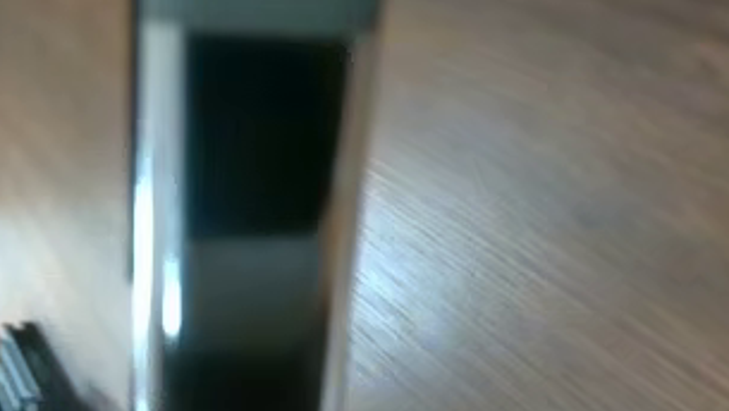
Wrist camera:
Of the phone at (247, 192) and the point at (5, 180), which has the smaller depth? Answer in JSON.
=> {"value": "phone at (247, 192)"}
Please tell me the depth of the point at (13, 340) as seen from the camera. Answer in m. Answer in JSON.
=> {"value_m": 0.546}
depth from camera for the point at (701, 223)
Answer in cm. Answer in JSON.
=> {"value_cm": 19.7}
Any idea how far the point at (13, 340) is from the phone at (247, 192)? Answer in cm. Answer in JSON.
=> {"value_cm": 55.9}
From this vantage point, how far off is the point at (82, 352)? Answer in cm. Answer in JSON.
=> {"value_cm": 48.8}
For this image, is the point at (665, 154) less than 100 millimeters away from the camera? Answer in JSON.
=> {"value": false}
